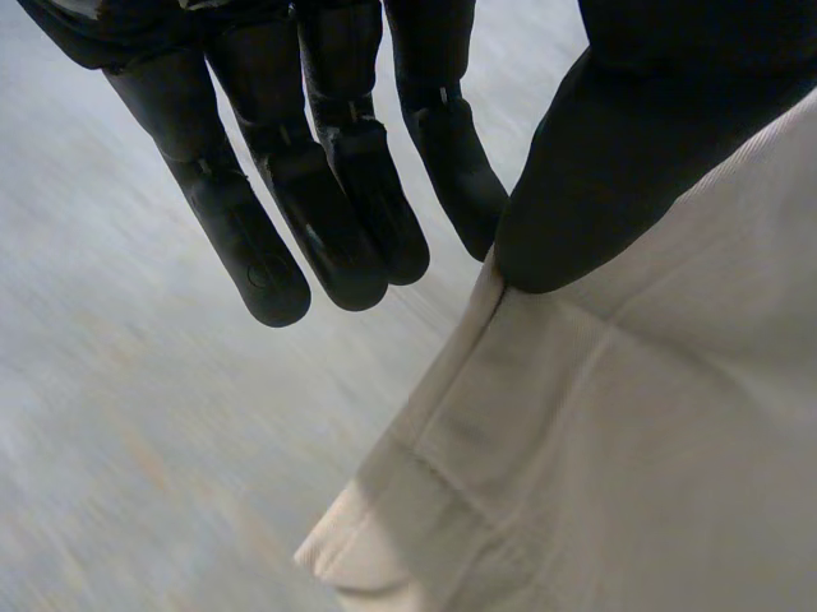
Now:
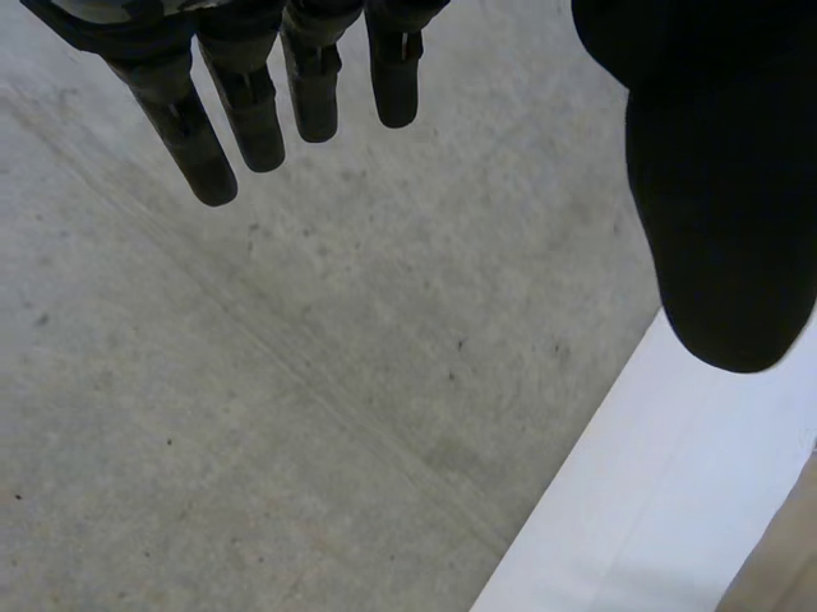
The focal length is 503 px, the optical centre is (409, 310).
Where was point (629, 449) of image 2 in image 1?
out of view
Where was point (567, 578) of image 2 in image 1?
out of view
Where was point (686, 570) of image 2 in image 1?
out of view
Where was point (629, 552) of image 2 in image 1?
out of view
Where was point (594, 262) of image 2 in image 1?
out of view
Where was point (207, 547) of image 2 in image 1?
out of view
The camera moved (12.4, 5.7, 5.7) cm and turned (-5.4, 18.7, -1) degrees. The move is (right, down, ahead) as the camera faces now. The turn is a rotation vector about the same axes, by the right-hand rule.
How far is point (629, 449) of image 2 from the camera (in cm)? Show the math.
Same point in image 1: out of view, so can't triangulate
Depth: about 43.4 cm
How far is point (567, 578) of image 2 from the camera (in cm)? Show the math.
Same point in image 1: out of view, so can't triangulate
Depth: about 37.3 cm
